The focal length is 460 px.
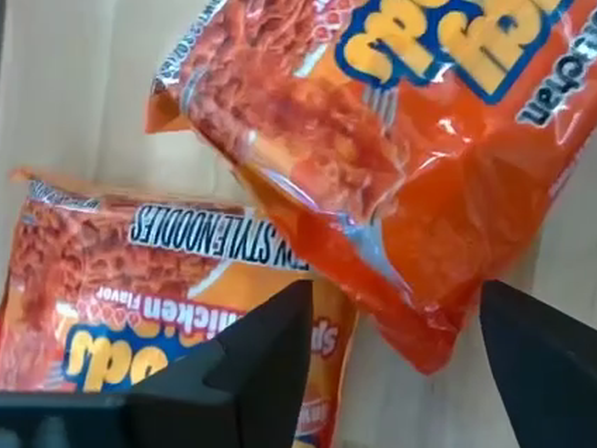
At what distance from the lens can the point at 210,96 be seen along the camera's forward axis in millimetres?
125

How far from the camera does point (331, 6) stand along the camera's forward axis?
0.118 meters

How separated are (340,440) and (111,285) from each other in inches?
3.75

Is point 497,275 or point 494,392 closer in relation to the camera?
point 497,275

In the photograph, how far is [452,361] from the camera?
0.495 ft

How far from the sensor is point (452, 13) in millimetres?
108

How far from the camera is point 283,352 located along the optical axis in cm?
7.7

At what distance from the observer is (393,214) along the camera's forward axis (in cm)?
10.4

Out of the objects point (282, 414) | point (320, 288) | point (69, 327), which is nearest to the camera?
point (282, 414)

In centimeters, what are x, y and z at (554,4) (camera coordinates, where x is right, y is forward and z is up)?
(6.1, 10.0, 5.2)

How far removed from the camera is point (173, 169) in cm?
18.8

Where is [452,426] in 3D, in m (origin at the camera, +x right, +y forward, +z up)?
(0.053, 0.151, -0.070)

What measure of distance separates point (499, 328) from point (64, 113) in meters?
0.194

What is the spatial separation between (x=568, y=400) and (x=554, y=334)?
11 millimetres

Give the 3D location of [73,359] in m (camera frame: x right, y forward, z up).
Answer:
(-0.070, 0.154, -0.043)

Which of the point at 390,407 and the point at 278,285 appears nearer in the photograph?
the point at 278,285

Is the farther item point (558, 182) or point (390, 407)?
point (390, 407)

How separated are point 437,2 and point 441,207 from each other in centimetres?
5.2

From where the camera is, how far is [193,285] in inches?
5.59

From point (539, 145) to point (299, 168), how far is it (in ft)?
0.188

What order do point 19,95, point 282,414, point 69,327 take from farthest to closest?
point 19,95, point 69,327, point 282,414

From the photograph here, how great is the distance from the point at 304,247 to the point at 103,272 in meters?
0.074

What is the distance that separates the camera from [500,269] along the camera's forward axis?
0.106 metres
